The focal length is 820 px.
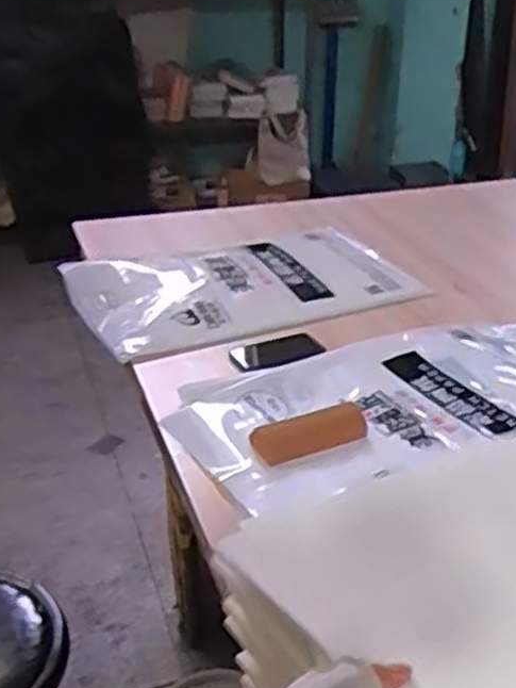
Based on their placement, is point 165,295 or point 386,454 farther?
point 165,295

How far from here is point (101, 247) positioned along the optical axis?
183.5 cm

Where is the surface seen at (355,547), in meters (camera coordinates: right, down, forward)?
(0.077, 0.160, 0.623)

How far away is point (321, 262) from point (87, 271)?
0.44 meters

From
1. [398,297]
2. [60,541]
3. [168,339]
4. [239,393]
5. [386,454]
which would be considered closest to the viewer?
[386,454]

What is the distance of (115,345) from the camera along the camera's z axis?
136.1 cm

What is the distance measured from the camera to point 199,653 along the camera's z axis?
175.6 centimetres

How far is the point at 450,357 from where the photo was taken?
130.9 cm

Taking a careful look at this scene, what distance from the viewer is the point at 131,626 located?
1.84 meters

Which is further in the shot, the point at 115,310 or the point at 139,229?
the point at 139,229

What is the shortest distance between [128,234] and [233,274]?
42.7 cm

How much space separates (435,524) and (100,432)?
1.95 metres

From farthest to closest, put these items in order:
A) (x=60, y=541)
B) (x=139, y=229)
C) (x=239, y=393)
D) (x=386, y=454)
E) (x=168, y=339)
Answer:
1. (x=60, y=541)
2. (x=139, y=229)
3. (x=168, y=339)
4. (x=239, y=393)
5. (x=386, y=454)

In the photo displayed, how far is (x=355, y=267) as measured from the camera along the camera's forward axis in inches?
62.76

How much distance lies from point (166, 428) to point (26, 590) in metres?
0.33

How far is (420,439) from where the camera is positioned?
3.635 ft

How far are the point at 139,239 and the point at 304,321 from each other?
563 millimetres

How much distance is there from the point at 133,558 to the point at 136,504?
0.666 feet

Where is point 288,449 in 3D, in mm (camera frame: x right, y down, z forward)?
(41, 141, 1078)

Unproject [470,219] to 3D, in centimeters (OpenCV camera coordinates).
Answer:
(49.2, -28.2, 191.1)

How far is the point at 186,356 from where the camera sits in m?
1.35

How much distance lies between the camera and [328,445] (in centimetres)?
109.1

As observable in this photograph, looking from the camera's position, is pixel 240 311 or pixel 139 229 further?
pixel 139 229
